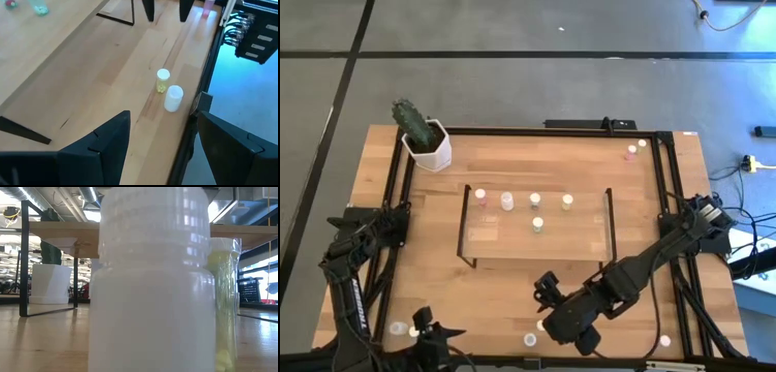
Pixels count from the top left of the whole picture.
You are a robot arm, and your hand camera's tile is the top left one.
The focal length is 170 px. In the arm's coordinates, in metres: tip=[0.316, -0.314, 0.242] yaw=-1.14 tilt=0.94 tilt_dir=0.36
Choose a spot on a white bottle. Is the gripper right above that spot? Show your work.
White bottle: at (174, 97)
Going straight down, the gripper lands at: (142, 175)
Offset right in the picture: about 0.054 m
Offset up in the picture: about 0.126 m
Picture right, in the arm's axes = (cos(yaw), sin(yaw)) = (cos(-1.14), sin(-1.14)) = (0.418, -0.909)
Picture up, in the arm's axes = (-sin(yaw), cos(yaw)) = (0.909, 0.418)
Move = offset right * picture right + offset up * picture up = 0.054 * (0.418, -0.909) + 0.126 * (0.909, 0.418) = (0.137, 0.004) m
New position = tip + move = (0.316, -0.314) + (0.137, 0.004) = (0.453, -0.310) m
Length of the move = sqrt(0.137^2 + 0.004^2) = 0.137 m
Lined up (within 0.02 m)? 0.137 >= 0.02, so no
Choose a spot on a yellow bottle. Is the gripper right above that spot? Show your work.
Yellow bottle: at (162, 81)
Going straight down, the gripper lands at: (142, 175)
Offset right in the picture: about 0.034 m
Offset up in the picture: about 0.170 m
Picture right, in the arm's axes = (cos(yaw), sin(yaw)) = (cos(-1.14), sin(-1.14)) = (0.418, -0.909)
Picture up, in the arm's axes = (-sin(yaw), cos(yaw)) = (0.909, 0.418)
Move = offset right * picture right + offset up * picture up = 0.034 * (0.418, -0.909) + 0.170 * (0.909, 0.418) = (0.169, 0.040) m
New position = tip + move = (0.316, -0.314) + (0.169, 0.040) = (0.485, -0.274) m
Length of the move = sqrt(0.169^2 + 0.040^2) = 0.174 m
Lined up (within 0.02 m)? 0.174 >= 0.02, so no
